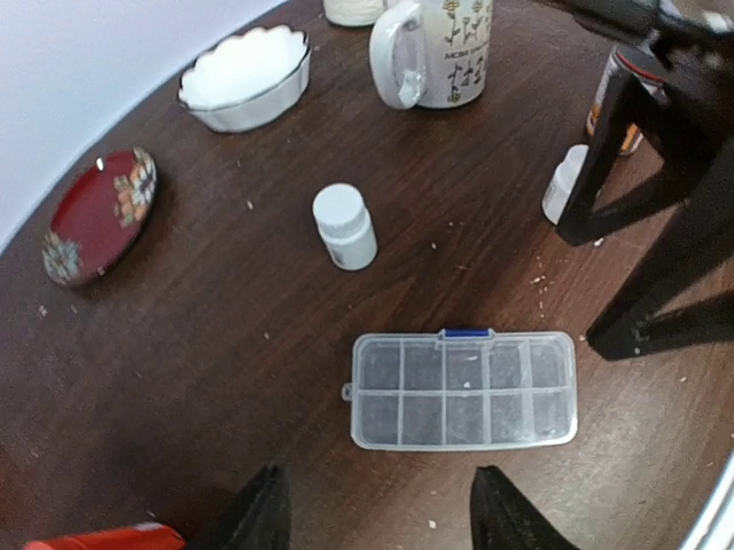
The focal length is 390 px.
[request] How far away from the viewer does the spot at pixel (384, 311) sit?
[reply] About 25.2 centimeters from the camera.
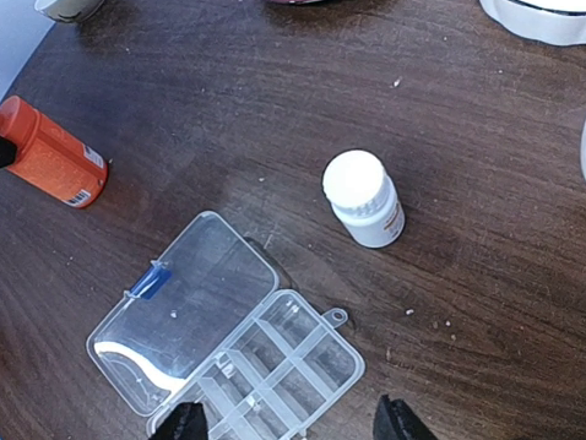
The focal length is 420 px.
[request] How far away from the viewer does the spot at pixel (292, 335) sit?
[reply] About 22.5 centimeters from the camera.
